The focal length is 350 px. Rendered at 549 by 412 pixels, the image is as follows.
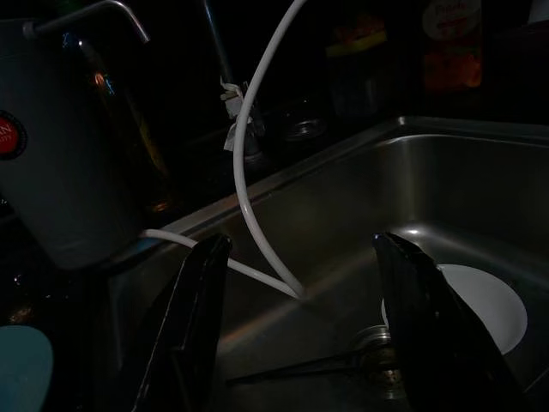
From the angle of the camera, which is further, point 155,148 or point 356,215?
point 356,215

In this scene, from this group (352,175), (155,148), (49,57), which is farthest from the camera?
(352,175)

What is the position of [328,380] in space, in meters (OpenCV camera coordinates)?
(0.060, 0.208, 0.418)

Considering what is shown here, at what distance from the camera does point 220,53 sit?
440 mm

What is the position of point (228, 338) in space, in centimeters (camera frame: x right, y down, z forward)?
(-6.8, 17.9, 47.5)

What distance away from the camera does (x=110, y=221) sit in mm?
359

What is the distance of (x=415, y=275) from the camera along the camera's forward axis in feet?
0.265

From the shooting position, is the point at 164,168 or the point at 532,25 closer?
the point at 164,168

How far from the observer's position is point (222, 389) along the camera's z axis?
43.0 cm

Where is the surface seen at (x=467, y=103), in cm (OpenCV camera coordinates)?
(27.6, -15.2, 51.1)

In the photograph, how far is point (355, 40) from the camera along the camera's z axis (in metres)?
0.517

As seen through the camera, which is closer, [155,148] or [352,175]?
[155,148]

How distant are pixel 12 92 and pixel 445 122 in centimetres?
51.7

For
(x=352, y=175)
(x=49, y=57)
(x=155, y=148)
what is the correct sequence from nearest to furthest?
(x=49, y=57), (x=155, y=148), (x=352, y=175)

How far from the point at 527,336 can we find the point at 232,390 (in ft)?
1.139

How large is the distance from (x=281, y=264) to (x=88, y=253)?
197 millimetres

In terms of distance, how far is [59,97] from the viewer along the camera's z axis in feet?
1.026

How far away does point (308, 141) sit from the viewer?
1.755ft

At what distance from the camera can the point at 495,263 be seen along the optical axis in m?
0.487

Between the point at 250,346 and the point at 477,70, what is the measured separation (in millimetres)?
520

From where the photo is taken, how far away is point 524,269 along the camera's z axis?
0.464 meters

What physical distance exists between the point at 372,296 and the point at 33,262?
0.443 meters

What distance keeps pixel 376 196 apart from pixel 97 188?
383mm
